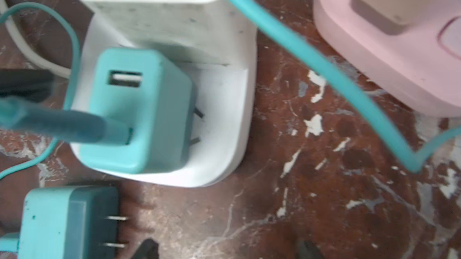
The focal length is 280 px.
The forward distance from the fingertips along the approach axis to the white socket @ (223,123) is 2.0 inches.
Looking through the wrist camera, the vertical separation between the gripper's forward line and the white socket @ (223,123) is 0.6 inches up.
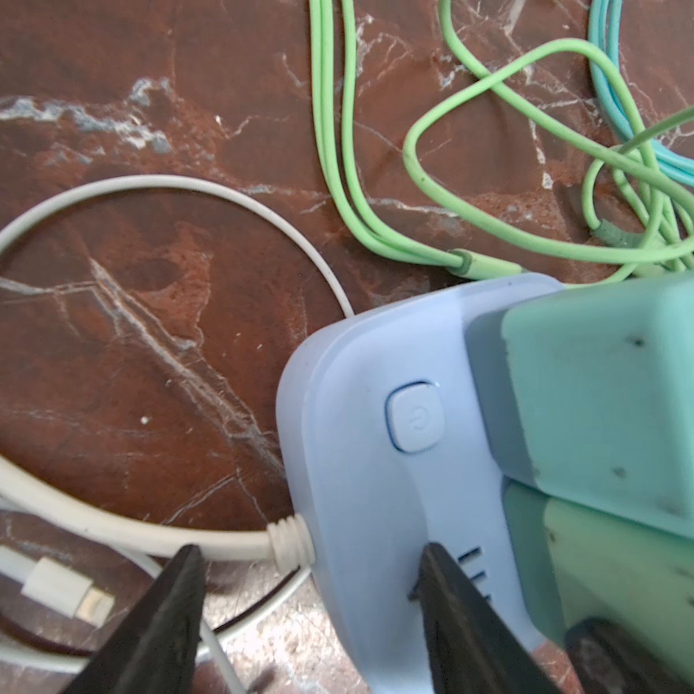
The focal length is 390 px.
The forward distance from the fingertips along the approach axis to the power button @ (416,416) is 0.6 inches.
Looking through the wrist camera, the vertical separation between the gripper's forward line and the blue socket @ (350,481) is 0.8 inches up.
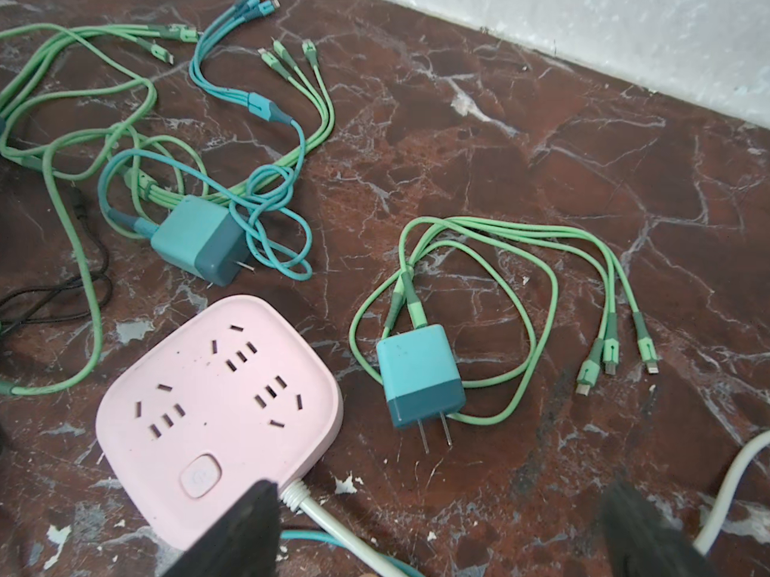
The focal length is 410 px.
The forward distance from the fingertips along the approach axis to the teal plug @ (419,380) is 4.3 inches.
